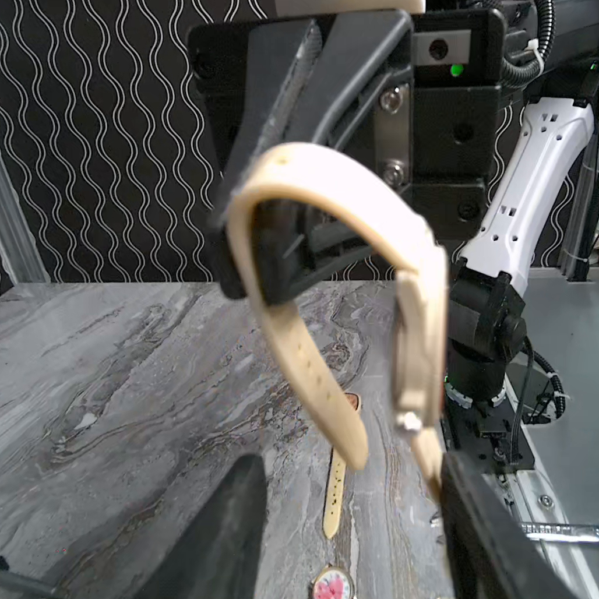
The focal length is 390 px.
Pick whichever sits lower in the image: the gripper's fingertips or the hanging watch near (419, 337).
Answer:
the gripper's fingertips
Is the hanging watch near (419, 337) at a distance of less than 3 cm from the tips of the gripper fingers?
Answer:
no
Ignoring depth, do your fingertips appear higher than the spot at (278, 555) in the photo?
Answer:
yes
